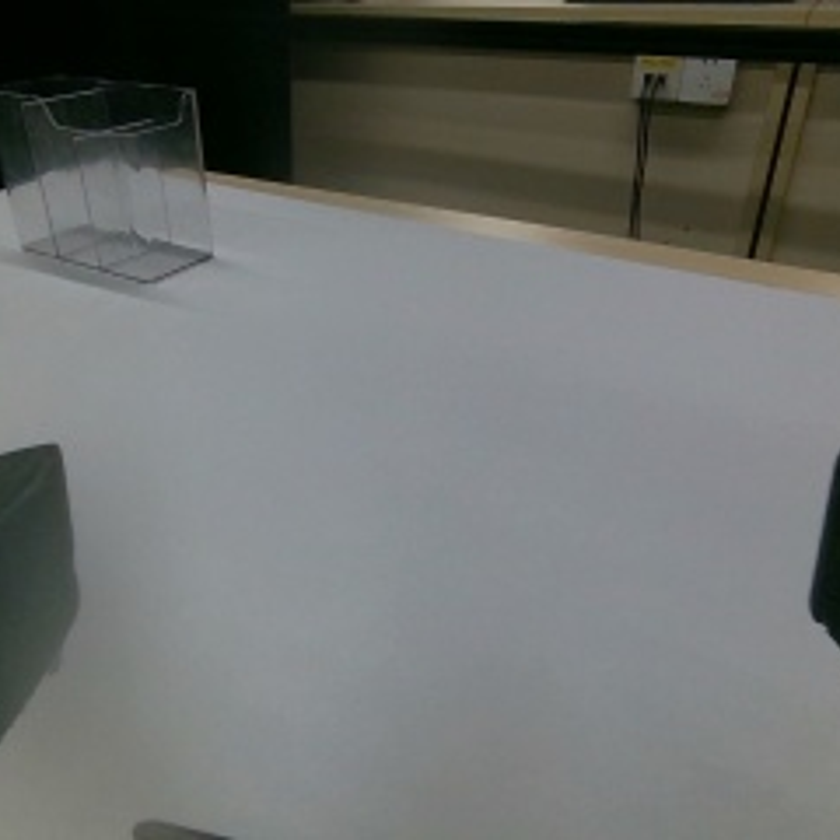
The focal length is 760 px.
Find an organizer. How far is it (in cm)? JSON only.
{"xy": [106, 180], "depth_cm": 42.5}
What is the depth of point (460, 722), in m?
0.191
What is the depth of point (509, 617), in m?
0.221
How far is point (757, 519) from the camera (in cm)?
25.4
